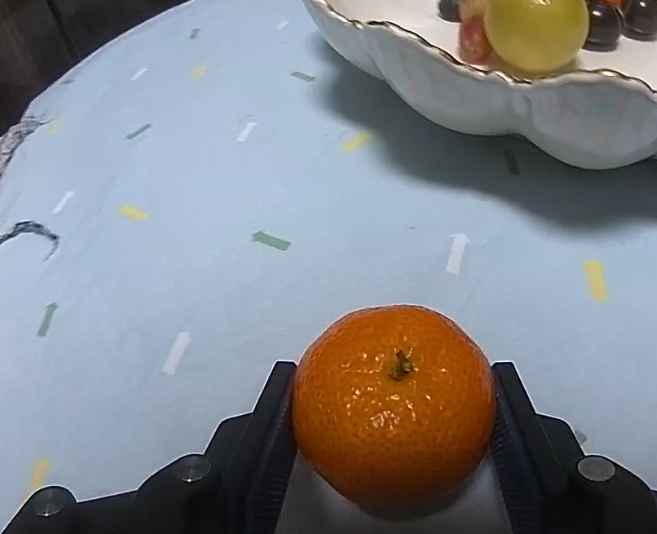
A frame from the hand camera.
Which one is more distant from the lens: the blue cloth at pixel (253, 199) or the mandarin at pixel (393, 421)?
blue cloth
Which sits closer to the camera, the point at (235, 292) or the point at (257, 128), in this frame?
point at (235, 292)
Which is closer to the camera if you compare the point at (205, 37) and the point at (294, 230)?
point at (294, 230)
Could you estimate how far the point at (174, 240) is from the camera (cm)? Roughly is fine. Just the number.
19
which is deeper the point at (386, 364) or the point at (221, 303)
point at (221, 303)
What's the spatial distance between the mandarin at pixel (393, 421) and the blue cloth at pixel (253, 199) (cm)? Roughly is fine. Just the number.
13
